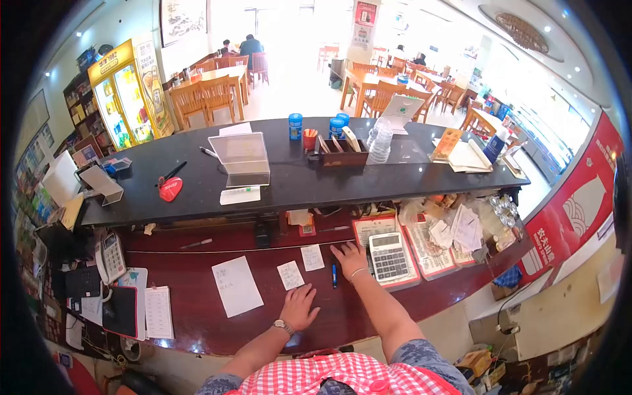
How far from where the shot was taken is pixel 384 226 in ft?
2.519

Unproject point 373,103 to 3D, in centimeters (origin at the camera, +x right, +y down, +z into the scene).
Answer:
(74.0, -139.6, 253.4)

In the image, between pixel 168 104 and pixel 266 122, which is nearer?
pixel 266 122

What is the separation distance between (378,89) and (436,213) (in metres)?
2.022

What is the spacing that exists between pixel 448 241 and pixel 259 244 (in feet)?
2.353

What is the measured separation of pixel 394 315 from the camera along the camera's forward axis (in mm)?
371

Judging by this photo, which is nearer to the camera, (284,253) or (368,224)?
(284,253)

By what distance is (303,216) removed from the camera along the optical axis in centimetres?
77.2

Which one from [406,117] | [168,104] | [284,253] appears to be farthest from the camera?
[168,104]

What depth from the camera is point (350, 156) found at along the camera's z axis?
62.8 cm

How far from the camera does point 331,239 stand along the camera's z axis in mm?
716

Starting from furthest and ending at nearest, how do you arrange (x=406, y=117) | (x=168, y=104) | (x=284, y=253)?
(x=168, y=104) > (x=406, y=117) > (x=284, y=253)

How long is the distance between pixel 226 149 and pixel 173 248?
1.516ft

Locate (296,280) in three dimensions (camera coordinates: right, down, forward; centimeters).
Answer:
(-7.9, 24.6, 61.4)

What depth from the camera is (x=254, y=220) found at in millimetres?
702

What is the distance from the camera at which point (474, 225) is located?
2.419ft

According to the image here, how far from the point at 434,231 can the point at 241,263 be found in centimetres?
74.2

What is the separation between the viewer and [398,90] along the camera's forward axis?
215.4 cm

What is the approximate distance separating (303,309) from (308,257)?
194mm

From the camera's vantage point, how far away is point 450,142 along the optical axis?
2.114ft

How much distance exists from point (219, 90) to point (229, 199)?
2.417 metres

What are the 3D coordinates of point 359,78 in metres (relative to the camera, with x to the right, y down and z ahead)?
(0.547, -1.768, 2.454)
